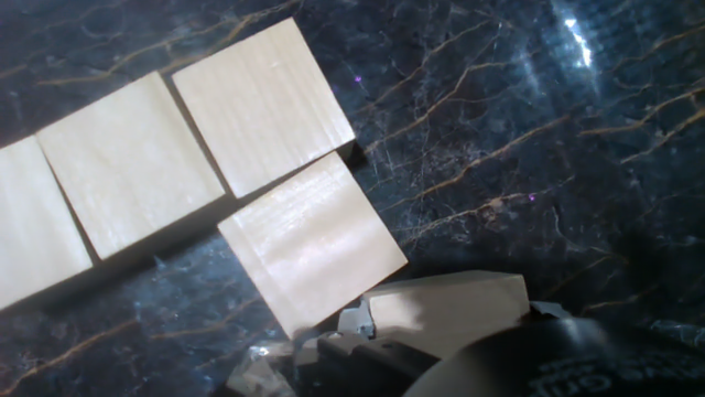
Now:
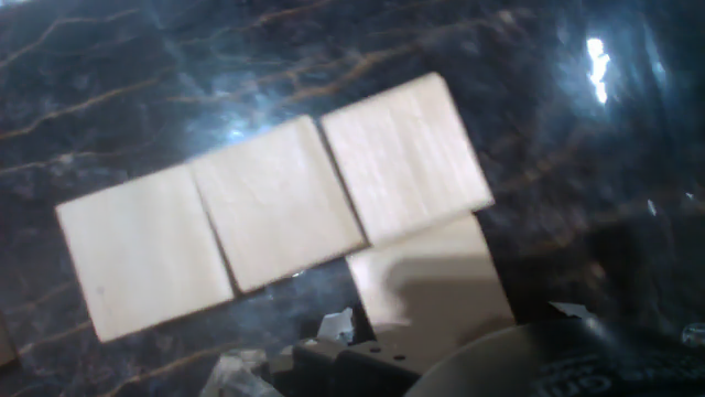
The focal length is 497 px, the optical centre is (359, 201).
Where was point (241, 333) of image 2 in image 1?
[137, 313]
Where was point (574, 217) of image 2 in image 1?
[466, 154]
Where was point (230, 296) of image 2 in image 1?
[89, 265]
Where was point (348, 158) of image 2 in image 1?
[202, 110]
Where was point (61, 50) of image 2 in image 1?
out of view
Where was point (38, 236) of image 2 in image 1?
out of view
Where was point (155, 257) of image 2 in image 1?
[9, 233]
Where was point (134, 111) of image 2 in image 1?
[7, 100]
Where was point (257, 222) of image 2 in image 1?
[111, 185]
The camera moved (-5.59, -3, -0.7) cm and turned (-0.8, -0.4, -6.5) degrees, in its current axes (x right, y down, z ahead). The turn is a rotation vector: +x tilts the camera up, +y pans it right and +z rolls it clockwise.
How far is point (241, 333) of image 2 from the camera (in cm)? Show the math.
In image 1: (137, 313)
Lens distortion: small
Corrected for the turn = (137, 313) rotated by (0.8, 0.4, 6.5) degrees = (131, 280)
Disparity in x = 131 - 241 = -110 px
Pixels from centre = 131 - 359 = -228 px
Depth = (focal length * move right - pixels from centre * move ahead) / disparity = (497 * (-5.59) - (-228) * (-0.7)) / (-110) = (-2778.23 - 159.6) / (-110) = -2937.83 / (-110) = 26.7 cm
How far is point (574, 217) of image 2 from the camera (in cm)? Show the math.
In image 1: (466, 154)
Lens distortion: small
Corrected for the turn = (466, 154) rotated by (0.8, 0.4, 6.5) degrees = (475, 160)
Disparity in x = 475 - 574 = -99 px
Pixels from centre = 475 - 359 = 116 px
Depth = (focal length * move right - pixels from centre * move ahead) / disparity = (497 * (-5.59) - 116 * (-0.7)) / (-99) = (-2778.23 - (-81.2)) / (-99) = -2697.03 / (-99) = 27.2 cm
